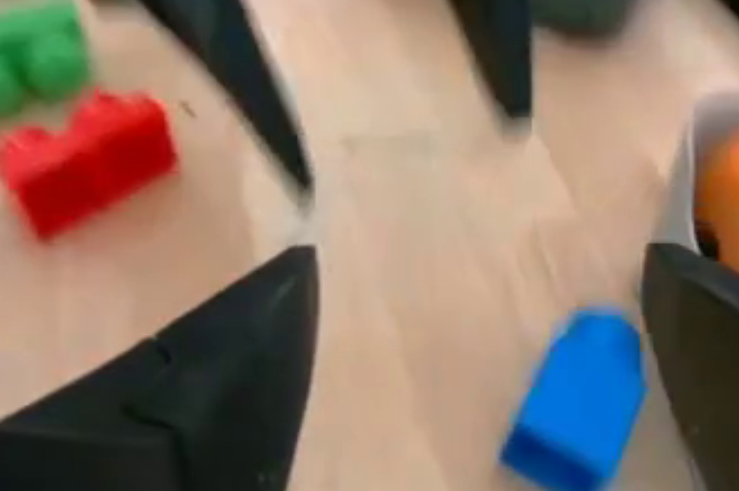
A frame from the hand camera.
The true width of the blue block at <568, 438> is 3.2 cm.
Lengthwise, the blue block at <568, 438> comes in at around 6.0 cm.
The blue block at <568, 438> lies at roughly 21.4 cm from the camera.
